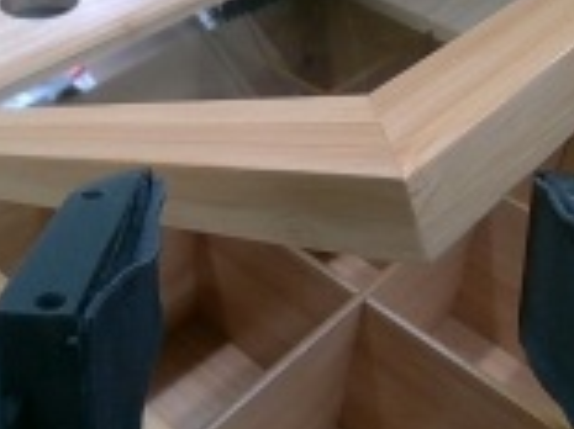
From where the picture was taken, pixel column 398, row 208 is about 9cm away.
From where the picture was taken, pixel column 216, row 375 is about 29cm away.
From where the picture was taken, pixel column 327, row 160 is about 10cm away.
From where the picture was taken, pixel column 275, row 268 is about 26cm away.
